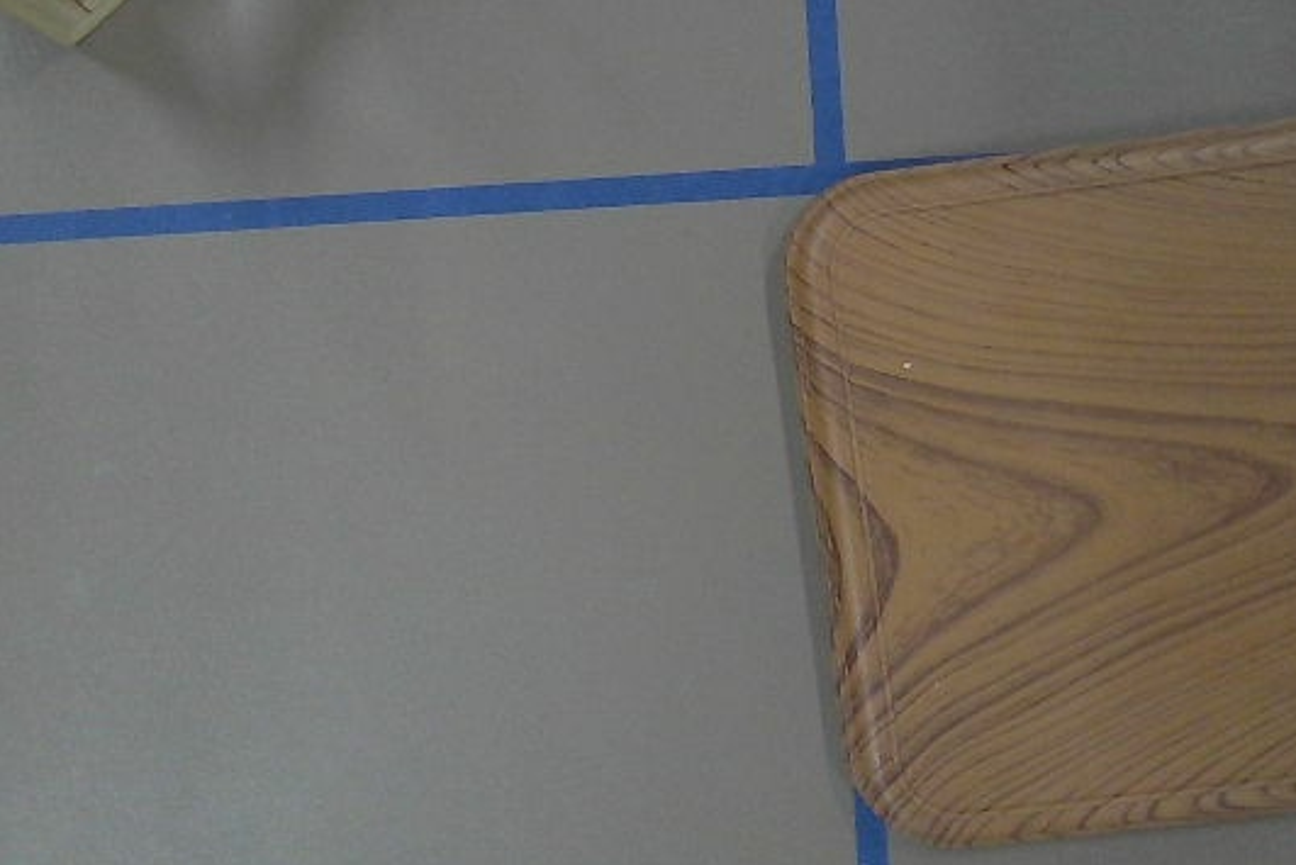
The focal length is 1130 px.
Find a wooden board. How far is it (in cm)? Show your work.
Location: (1082, 359)
Edges: (1069, 153), (1147, 825)
Size in pixels = sqrt((1147 - 1069)^2 + (825 - 153)^2) = 677 px
True size ≈ 21.2 cm
Depth = focal length * true size / size in pixels = 1130 * 21.2 / 677 = 35.4 cm
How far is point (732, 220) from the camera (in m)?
0.38
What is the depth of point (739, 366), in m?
0.37
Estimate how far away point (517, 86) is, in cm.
38.0
